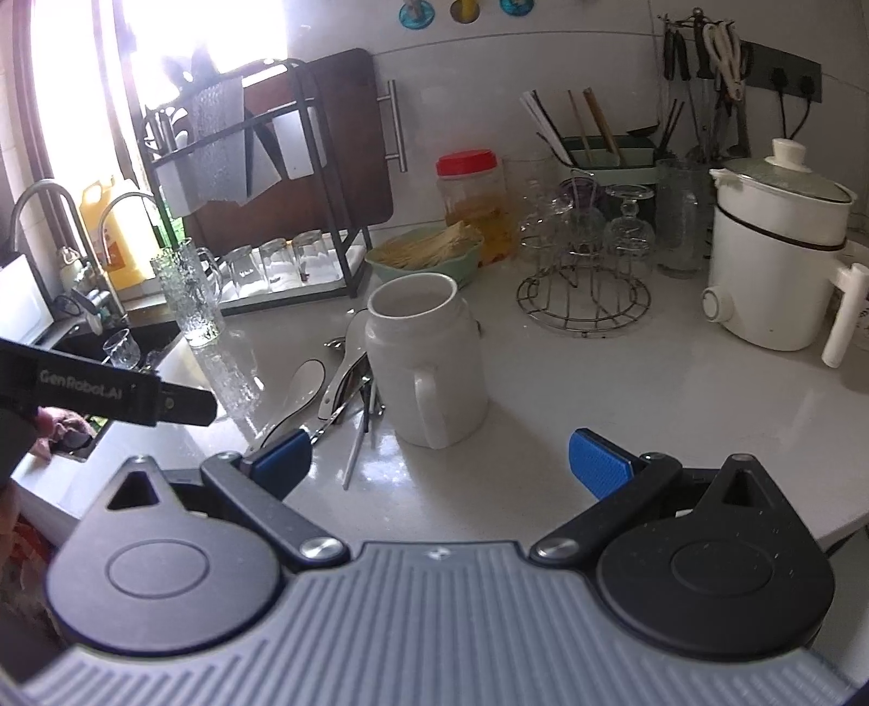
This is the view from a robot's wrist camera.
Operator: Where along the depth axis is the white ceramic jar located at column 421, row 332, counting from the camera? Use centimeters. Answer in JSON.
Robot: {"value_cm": 27}
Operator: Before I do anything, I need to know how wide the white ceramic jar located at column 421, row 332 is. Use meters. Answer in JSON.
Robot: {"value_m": 0.09}
